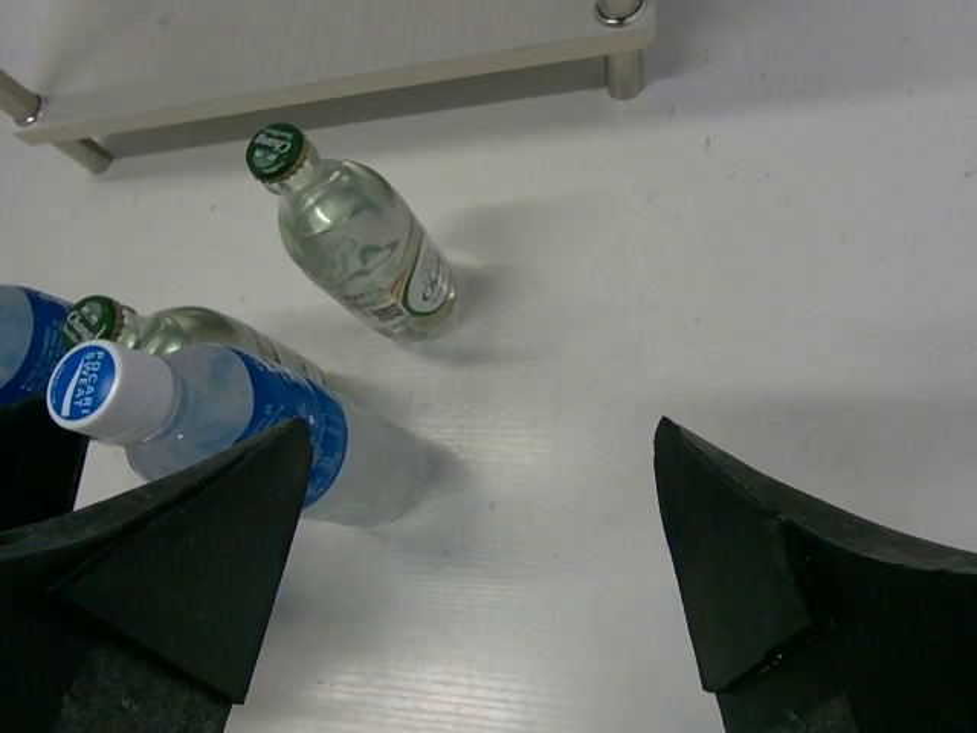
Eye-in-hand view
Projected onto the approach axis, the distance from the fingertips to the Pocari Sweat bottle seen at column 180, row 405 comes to 3.5 cm.
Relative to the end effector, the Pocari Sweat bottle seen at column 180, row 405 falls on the left.
